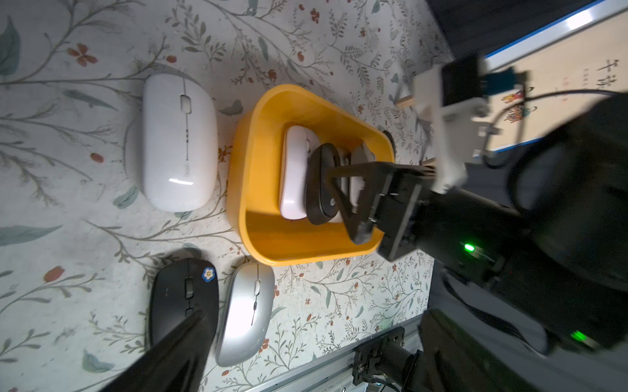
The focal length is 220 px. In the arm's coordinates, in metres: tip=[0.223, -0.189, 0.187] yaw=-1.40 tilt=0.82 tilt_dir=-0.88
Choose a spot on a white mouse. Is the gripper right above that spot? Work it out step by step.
White mouse: pixel (180, 142)
Spot straight below the gripper: (196, 237)
Gap right in the picture ~ -0.016 m
Gap up in the picture ~ 0.083 m
Picture right, in the arm's axes = (cos(yaw), sin(yaw)) = (cos(-1.40), sin(-1.40)) = (0.170, -0.985)
Picture up, in the arm's axes = (-sin(yaw), cos(yaw)) = (0.985, 0.170)
Move = gap right * picture right + gap up * picture up = -0.016 * (0.170, -0.985) + 0.083 * (0.985, 0.170) = (0.079, 0.030) m
Goal = tip + move = (0.223, -0.189) + (0.079, 0.030) = (0.302, -0.159) m
Distance to move = sqrt(0.079**2 + 0.030**2) = 0.085 m
Lined up (within 0.02 m)? 0.085 >= 0.02, so no
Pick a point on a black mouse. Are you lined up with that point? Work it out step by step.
Black mouse: pixel (319, 190)
Spot straight below the gripper: (196, 237)
Gap right in the picture ~ 0.121 m
Gap up in the picture ~ 0.040 m
Picture right, in the arm's axes = (cos(yaw), sin(yaw)) = (cos(-1.40), sin(-1.40)) = (0.170, -0.985)
Picture up, in the arm's axes = (-sin(yaw), cos(yaw)) = (0.985, 0.170)
Move = gap right * picture right + gap up * picture up = 0.121 * (0.170, -0.985) + 0.040 * (0.985, 0.170) = (0.060, -0.112) m
Goal = tip + move = (0.223, -0.189) + (0.060, -0.112) = (0.283, -0.301) m
Distance to move = sqrt(0.060**2 + (-0.112)**2) = 0.127 m
Lined up (within 0.02 m)? 0.127 >= 0.02, so no
